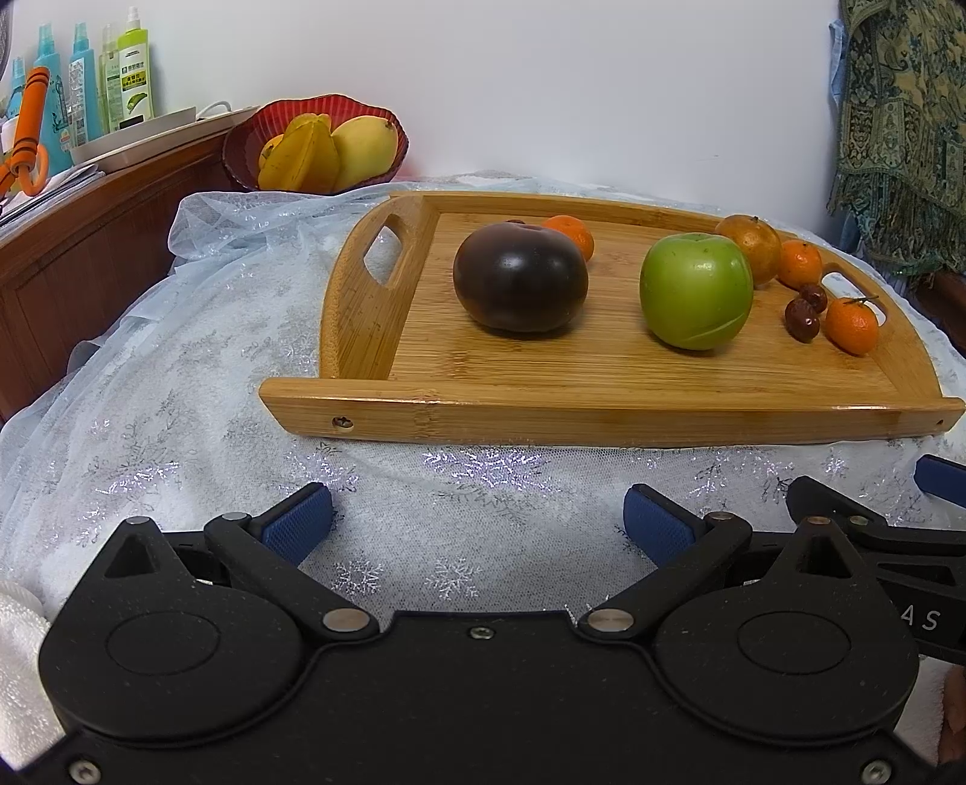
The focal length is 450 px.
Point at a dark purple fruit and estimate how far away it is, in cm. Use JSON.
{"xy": [521, 276], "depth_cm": 19.4}
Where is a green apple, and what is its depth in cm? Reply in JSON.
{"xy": [696, 291], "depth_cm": 18.3}
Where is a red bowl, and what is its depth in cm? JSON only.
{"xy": [242, 151], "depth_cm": 42.3}
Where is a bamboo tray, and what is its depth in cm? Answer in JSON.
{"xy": [604, 417], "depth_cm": 15.8}
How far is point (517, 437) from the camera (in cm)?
16.6
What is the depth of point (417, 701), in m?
0.045
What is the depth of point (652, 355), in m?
0.210
